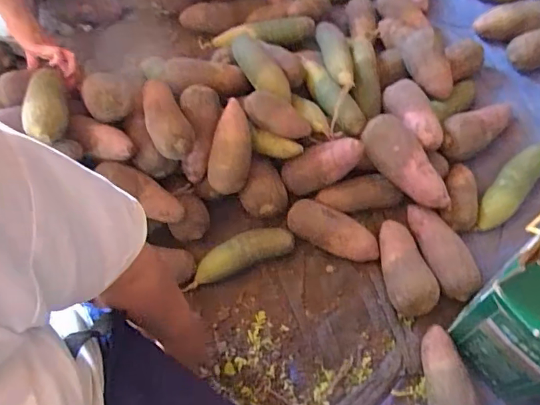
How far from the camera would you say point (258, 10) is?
3.349ft

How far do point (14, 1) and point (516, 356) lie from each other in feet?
2.82

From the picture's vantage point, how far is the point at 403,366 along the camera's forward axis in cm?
71.5

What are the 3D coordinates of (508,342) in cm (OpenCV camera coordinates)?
(29.2, 17.1, 54.9)

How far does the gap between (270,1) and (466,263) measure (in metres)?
0.68

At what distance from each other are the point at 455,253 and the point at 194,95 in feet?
1.62

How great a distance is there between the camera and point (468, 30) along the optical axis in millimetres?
1002

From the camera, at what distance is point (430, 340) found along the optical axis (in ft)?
2.29

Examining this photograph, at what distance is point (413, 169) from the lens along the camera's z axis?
0.76m

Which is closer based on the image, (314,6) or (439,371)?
(439,371)

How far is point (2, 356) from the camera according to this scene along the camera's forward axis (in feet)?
0.80

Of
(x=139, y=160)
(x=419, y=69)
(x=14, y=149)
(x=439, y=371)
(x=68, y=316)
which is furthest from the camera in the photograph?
(x=419, y=69)

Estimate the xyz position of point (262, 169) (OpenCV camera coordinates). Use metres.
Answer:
(-0.012, -0.058, 0.820)

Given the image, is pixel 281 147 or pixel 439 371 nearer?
pixel 439 371

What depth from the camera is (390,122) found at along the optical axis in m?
0.78

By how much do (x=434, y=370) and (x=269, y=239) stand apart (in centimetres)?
33.0

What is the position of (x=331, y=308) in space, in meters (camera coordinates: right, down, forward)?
(0.105, 0.179, 0.781)

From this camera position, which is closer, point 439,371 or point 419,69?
point 439,371

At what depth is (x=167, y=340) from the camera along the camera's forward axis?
0.55m

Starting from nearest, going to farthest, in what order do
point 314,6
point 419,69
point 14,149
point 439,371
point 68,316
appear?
1. point 14,149
2. point 68,316
3. point 439,371
4. point 419,69
5. point 314,6

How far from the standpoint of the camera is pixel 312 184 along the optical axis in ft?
2.71

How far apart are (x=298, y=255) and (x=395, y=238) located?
170 millimetres

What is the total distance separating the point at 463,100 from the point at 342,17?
1.090 ft
